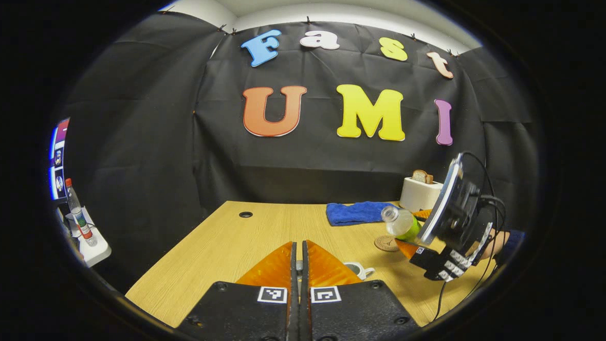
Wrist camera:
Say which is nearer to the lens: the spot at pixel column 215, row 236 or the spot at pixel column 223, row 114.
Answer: spot at pixel column 215, row 236
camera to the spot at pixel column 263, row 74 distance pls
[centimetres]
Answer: 69.7
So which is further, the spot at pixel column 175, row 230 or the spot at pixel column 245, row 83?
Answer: spot at pixel column 245, row 83
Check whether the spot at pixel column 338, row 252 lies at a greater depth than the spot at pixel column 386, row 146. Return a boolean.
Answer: false
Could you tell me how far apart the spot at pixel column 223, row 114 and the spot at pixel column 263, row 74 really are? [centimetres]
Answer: 31.4
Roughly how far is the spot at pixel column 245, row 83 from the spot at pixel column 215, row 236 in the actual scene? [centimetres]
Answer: 79.2
